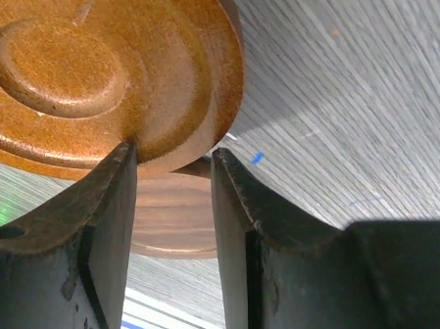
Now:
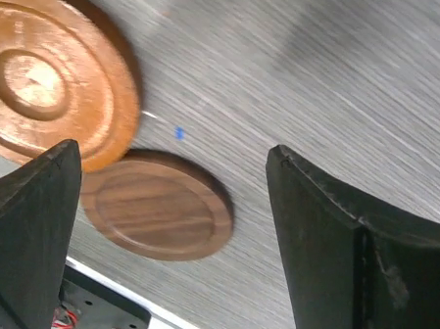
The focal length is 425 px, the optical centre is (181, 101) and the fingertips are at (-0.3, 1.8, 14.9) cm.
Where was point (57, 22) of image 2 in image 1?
[167, 7]
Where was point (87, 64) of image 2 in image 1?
[178, 69]
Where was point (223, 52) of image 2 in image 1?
[378, 89]
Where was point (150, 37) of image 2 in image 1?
[291, 56]
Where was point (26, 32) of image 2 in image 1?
[99, 6]
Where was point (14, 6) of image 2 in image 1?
out of view
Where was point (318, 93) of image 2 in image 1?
out of view
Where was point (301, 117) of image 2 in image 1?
[414, 163]
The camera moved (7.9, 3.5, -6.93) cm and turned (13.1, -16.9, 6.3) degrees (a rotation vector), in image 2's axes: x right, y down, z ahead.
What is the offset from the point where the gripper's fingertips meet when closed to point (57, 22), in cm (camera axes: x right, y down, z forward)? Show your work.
Same point in image 1: (167, 7)
Lens distortion: small
Without the rotation = (167, 7) rotated by (-13.1, 16.9, -6.3) degrees = (289, 100)
Parallax in x = 289 − 57 = 232 px
Pixels from centre = 289 − 181 = 108 px
Depth = (focal length × move right − pixels from centre × move ahead) / parallax = (425 × 7.9 − 108 × (-6.93)) / 232 = (3357.5 − (-748.44)) / 232 = 4105.94 / 232 = 17.7 cm
Right of the camera = (x − centre x) × depth / focal length = (57 − 181) × 17.7 / 425 = -5.2 cm
Down from the camera = (y − centre y) × depth / focal length = (22 − 101) × 17.7 / 425 = -3.3 cm
From the fingertips = (right, down, depth) − fingertips = (-5.2, -3.3, 17.7) − (-0.3, 1.8, 14.9) = (-4.9, -5.1, 2.8) cm
If I closed now, would that point be between the fingertips? no
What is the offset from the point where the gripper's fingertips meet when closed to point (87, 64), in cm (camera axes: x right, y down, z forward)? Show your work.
Same point in image 1: (178, 69)
Lens distortion: small
Without the rotation = (178, 69) rotated by (-13.1, 16.9, -6.3) degrees = (310, 161)
Parallax in x = 310 − 87 = 223 px
Pixels from centre = 310 − 181 = 129 px
Depth = (focal length × move right − pixels from centre × move ahead) / parallax = (425 × 7.9 − 129 × (-6.93)) / 223 = (3357.5 − (-893.97)) / 223 = 4251.47 / 223 = 19.1 cm
Right of the camera = (x − centre x) × depth / focal length = (87 − 181) × 19.1 / 425 = -4.2 cm
Down from the camera = (y − centre y) × depth / focal length = (64 − 101) × 19.1 / 425 = -1.7 cm
From the fingertips = (right, down, depth) − fingertips = (-4.2, -1.7, 19.1) − (-0.3, 1.8, 14.9) = (-3.9, -3.5, 4.2) cm
If I closed now, would that point be between the fingertips? no
